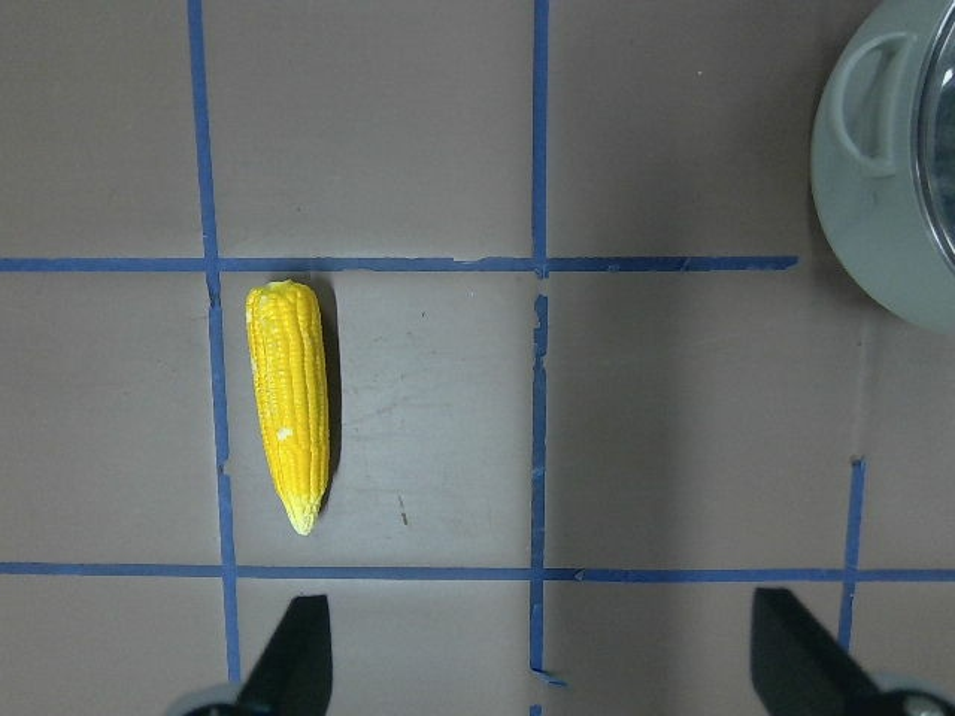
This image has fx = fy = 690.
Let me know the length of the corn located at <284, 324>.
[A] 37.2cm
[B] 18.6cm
B
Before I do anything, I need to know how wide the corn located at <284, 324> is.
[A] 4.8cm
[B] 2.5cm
A
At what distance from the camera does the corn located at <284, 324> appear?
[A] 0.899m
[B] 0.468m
B
